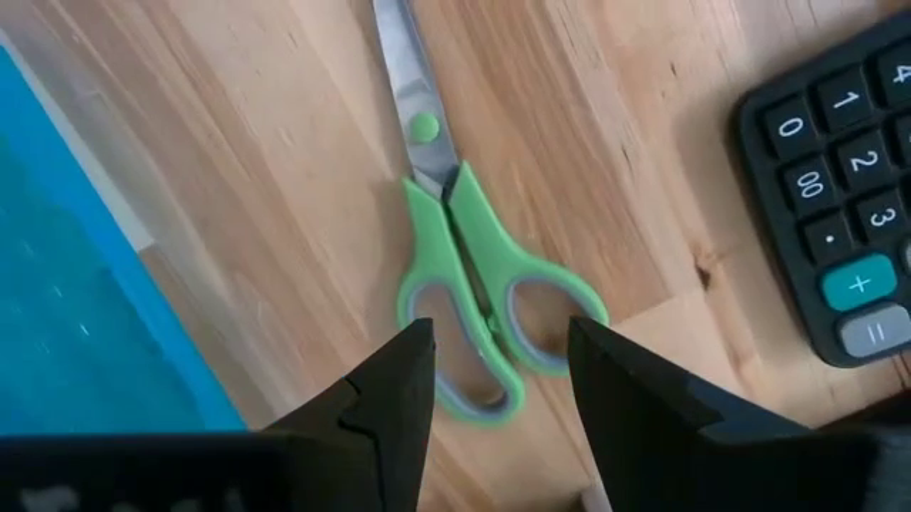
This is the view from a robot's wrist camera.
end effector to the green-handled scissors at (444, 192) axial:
2.8 in.
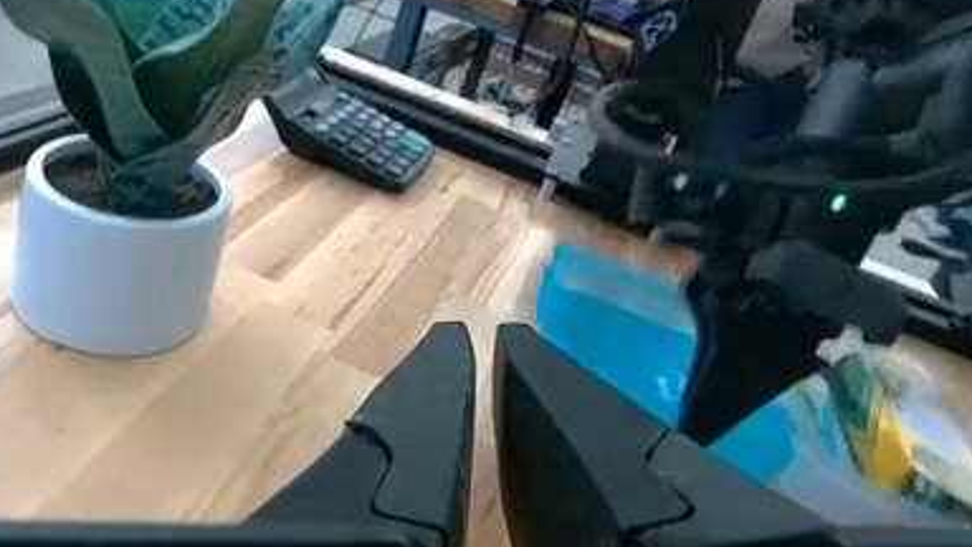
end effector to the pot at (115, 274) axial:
9.7 in.
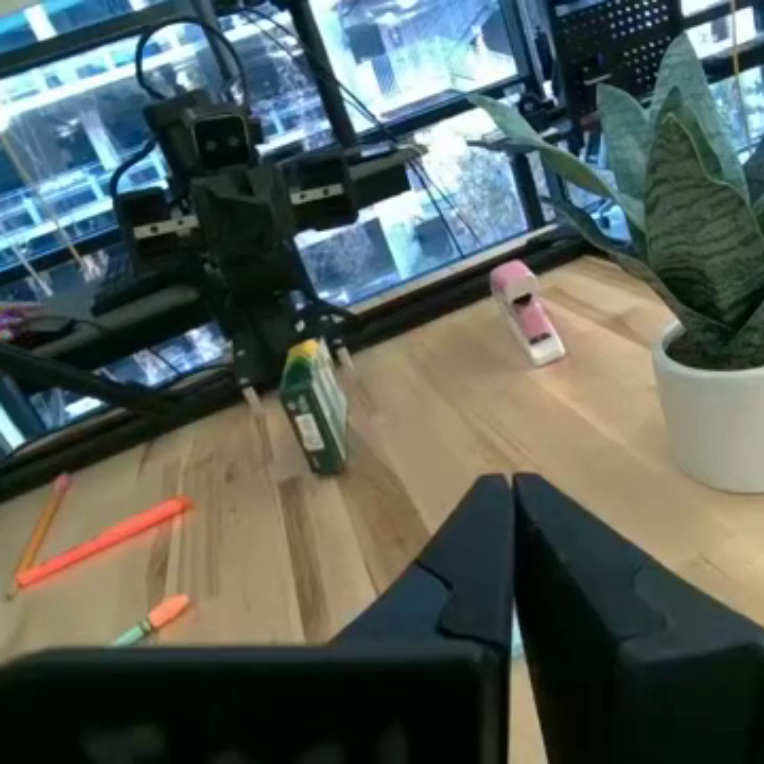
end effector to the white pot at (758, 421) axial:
8.6 in.
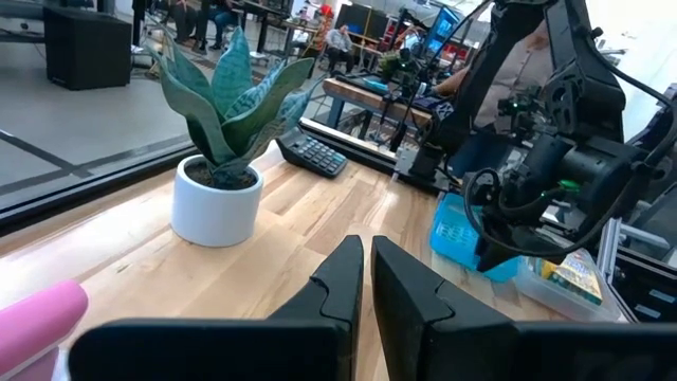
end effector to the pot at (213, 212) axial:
9.7 in.
